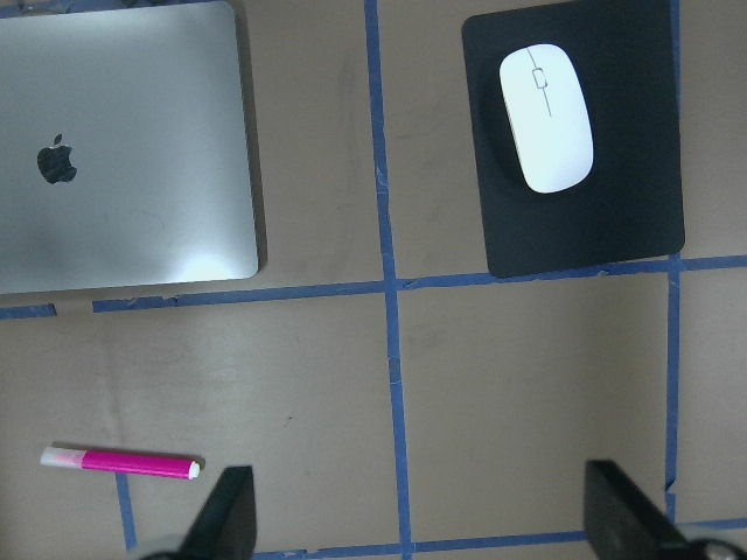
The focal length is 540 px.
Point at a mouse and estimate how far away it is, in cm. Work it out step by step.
Location: (547, 118)
Endpoints: (530, 46), (566, 188)
Size in pixels = sqrt((566 - 530)^2 + (188 - 46)^2) = 146 px
Real size ≈ 11.2 cm
Distance = focal length * real size / size in pixels = 540 * 11.2 / 146 = 41.4 cm
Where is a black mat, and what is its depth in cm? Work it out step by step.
Location: (630, 222)
Endpoints: (473, 146), (679, 123)
Size in pixels = sqrt((679 - 473)^2 + (146 - 123)^2) = 207 px
Real size ≈ 16.7 cm
Distance = focal length * real size / size in pixels = 540 * 16.7 / 207 = 43.6 cm
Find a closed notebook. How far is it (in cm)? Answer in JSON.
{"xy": [127, 152], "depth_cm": 42.9}
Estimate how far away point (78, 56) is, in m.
0.419
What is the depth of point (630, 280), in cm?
45.3
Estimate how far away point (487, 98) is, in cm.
43.0
